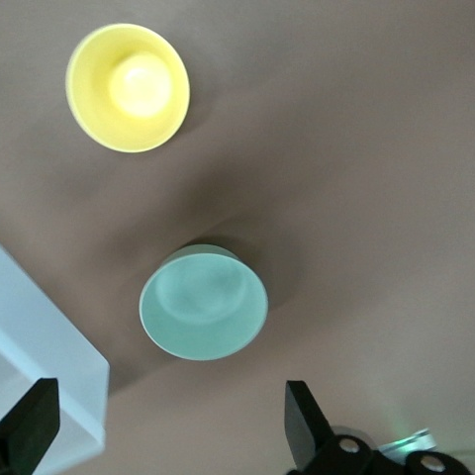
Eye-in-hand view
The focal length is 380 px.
how much sideways and how much vertical for the gripper to target the cup seen at (128, 87)
Reply in plain English.

48 mm to the left and 175 mm up in the end effector's frame.

fingers to the bowl seen at (205, 302) how far
Reply in plain English.

The fingertips are 251 mm from the bowl seen at (205, 302).

